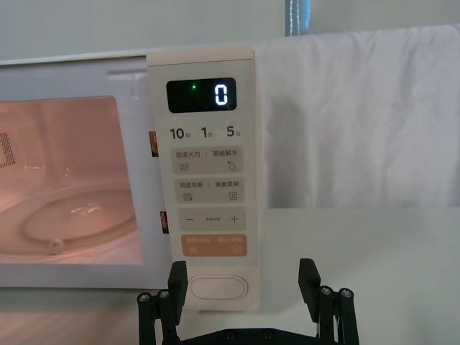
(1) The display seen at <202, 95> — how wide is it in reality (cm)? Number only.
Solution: 2.4
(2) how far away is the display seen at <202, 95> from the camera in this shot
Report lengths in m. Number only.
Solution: 0.214
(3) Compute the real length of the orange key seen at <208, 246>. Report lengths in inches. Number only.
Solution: 2.3
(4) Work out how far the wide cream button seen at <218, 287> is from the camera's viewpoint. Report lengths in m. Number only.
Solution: 0.270
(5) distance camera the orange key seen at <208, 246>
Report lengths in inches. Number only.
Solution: 10.0
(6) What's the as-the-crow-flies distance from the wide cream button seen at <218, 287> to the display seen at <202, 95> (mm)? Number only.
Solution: 176
